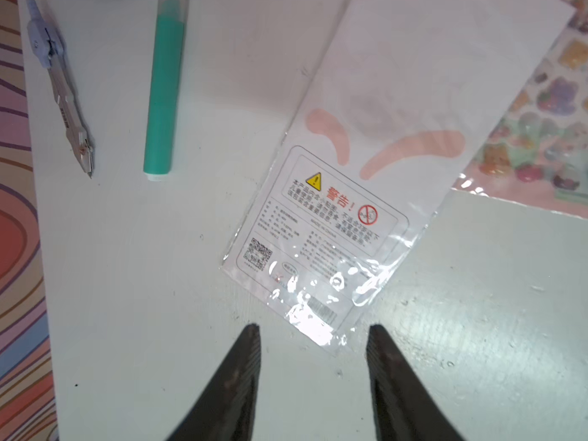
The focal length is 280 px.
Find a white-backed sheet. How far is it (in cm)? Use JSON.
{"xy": [364, 131], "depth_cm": 16.5}
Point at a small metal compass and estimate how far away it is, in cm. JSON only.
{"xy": [57, 78], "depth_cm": 20.8}
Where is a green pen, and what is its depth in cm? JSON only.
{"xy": [163, 78], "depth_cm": 18.1}
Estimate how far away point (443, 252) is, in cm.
16.6
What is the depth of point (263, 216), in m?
0.19
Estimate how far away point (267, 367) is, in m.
0.21
